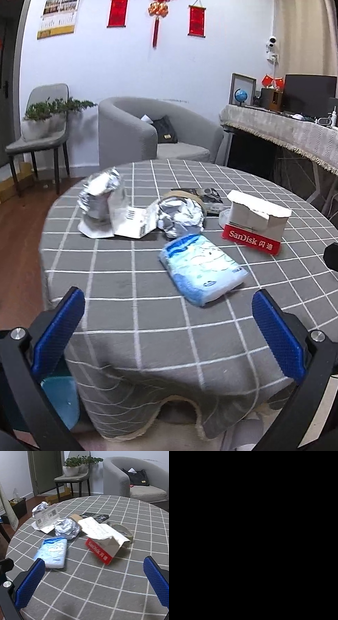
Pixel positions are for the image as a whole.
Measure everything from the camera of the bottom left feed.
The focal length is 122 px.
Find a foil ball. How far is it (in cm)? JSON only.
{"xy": [67, 527], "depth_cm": 25.2}
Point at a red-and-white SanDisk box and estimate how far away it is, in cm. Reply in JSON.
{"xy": [104, 543], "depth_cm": 22.2}
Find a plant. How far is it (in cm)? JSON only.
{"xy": [70, 470], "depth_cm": 144.4}
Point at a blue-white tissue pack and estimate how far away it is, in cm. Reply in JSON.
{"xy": [54, 552], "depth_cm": 20.9}
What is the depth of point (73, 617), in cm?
12.3
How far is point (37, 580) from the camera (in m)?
0.089
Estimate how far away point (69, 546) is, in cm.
24.8
